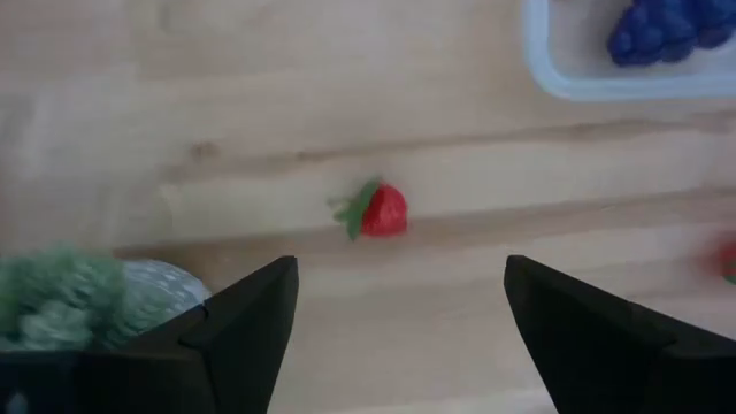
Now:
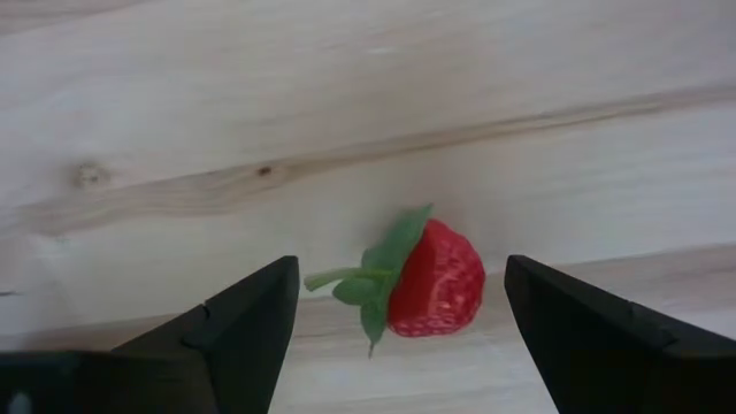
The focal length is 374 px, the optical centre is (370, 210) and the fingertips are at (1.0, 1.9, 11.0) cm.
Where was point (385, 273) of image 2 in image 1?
[359, 206]
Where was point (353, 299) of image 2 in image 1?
[343, 219]
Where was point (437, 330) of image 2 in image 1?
[385, 229]
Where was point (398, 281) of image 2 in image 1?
[368, 206]
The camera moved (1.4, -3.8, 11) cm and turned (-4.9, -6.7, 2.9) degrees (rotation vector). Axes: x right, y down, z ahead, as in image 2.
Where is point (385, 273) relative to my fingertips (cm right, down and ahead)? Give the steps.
Match in image 1: (359, 206)
Lens distortion: small
With the camera's turn undone = (359, 206) rotated by (4.9, 6.7, -2.9) degrees = (402, 173)
Parallax in y = 173 - 273 = -100 px
Pixels from centre = 173 - 210 = -37 px
Depth = (focal length · move down - pixels from centre · move ahead) / parallax = (374 · (-3.8) - (-37) · 11) / (-100) = (-1421.2 - (-407)) / (-100) = -1014.2 / (-100) = 10.1 cm
Right of the camera = (x - centre x) · depth / focal length = (385 - 370) · 10.1 / 374 = 0.4 cm
Down from the camera = (y - centre y) · depth / focal length = (273 - 210) · 10.1 / 374 = 1.7 cm
From the fingertips = (right, down, depth) - fingertips = (0.4, 1.7, 10.1) - (1.0, 1.9, 11.0) = (-0.6, -0.2, -0.9) cm
Is that point where the fingertips would close? yes
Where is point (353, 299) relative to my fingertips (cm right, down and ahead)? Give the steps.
Match in image 1: (343, 219)
Lens distortion: small
With the camera's turn undone = (343, 219) rotated by (4.9, 6.7, -2.9) degrees = (386, 187)
Parallax in y = 187 - 299 = -112 px
Pixels from centre = 187 - 210 = -23 px
Depth = (focal length · move down - pixels from centre · move ahead) / parallax = (374 · (-3.8) - (-23) · 11) / (-112) = (-1421.2 - (-253)) / (-112) = -1168.2 / (-112) = 10.4 cm
Right of the camera = (x - centre x) · depth / focal length = (353 - 370) · 10.4 / 374 = -0.5 cm
Down from the camera = (y - centre y) · depth / focal length = (299 - 210) · 10.4 / 374 = 2.5 cm
From the fingertips = (right, down, depth) - fingertips = (-0.5, 2.5, 10.4) - (1.0, 1.9, 11.0) = (-1.5, 0.6, -0.6) cm
Is that point where the fingertips would close? yes
